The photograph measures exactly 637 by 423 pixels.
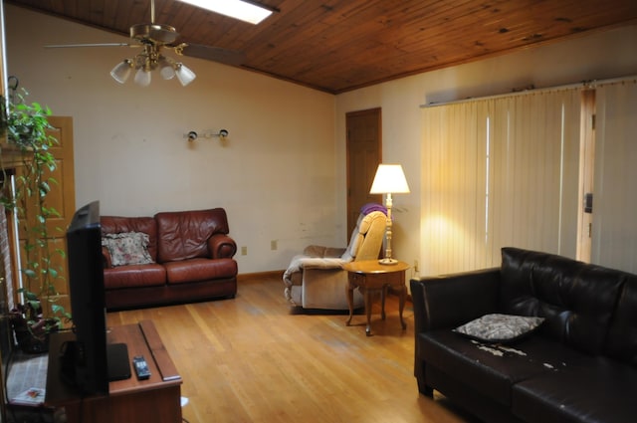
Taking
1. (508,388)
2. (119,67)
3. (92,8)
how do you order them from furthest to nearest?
(92,8) → (119,67) → (508,388)

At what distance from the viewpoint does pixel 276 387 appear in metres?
3.32

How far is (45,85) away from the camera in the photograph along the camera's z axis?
5.33 meters

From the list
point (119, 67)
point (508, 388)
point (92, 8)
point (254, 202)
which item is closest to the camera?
point (508, 388)

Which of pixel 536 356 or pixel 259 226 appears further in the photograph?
pixel 259 226

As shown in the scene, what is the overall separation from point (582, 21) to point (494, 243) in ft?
5.76

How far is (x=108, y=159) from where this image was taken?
5.65 meters

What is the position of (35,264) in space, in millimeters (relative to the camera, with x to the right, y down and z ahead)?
(-1644, 306, 2955)

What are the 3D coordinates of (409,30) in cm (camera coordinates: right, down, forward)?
(70, -139, 392)

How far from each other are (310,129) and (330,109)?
401 mm

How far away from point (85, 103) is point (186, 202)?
5.04ft

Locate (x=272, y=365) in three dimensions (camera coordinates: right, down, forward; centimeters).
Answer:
(-33, 112, 368)

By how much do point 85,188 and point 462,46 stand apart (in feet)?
13.6

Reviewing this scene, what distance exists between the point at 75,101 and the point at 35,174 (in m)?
2.81

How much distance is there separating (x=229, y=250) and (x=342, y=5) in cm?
293

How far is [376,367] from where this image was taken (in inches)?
142

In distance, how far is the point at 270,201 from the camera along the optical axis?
6.50 meters

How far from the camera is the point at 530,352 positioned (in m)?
2.71

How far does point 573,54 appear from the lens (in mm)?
3535

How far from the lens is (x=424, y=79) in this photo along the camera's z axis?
4938 mm

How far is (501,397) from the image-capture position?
2.48 meters

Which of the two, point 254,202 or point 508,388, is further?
point 254,202

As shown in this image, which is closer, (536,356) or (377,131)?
(536,356)
